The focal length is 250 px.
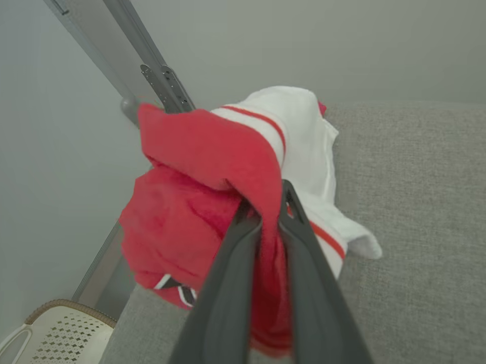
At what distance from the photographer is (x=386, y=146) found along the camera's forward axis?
180 millimetres

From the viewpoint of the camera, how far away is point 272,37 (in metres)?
0.471

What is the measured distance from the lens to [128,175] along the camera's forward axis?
1.966 ft

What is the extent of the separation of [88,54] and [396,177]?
55.3 centimetres

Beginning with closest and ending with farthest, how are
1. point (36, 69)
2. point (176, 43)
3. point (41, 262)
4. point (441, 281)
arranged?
point (441, 281) → point (36, 69) → point (41, 262) → point (176, 43)

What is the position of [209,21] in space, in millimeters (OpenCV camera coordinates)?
(-69, -330, 496)

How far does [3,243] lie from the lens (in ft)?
1.352

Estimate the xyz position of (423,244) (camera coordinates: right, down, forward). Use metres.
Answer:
(0.104, 0.036, 0.135)

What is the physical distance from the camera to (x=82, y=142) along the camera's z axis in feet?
1.610

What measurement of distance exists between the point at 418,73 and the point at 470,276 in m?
0.437

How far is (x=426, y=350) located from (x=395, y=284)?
0.032 meters

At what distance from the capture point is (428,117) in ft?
0.616

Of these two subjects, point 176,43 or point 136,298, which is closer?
point 136,298

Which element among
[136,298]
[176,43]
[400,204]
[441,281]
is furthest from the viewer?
[176,43]

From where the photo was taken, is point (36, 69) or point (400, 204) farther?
point (36, 69)

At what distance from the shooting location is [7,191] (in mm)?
402

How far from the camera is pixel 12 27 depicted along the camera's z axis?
1.178 ft

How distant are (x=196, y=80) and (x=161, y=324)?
1.981 ft

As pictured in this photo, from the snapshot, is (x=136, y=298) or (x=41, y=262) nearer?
(x=136, y=298)

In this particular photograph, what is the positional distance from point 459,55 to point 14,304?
0.872 meters

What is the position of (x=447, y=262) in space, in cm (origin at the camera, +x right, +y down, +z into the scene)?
(11.2, 4.5, 12.6)

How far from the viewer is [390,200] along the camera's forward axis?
0.155 metres

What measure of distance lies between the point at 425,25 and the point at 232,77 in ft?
1.295
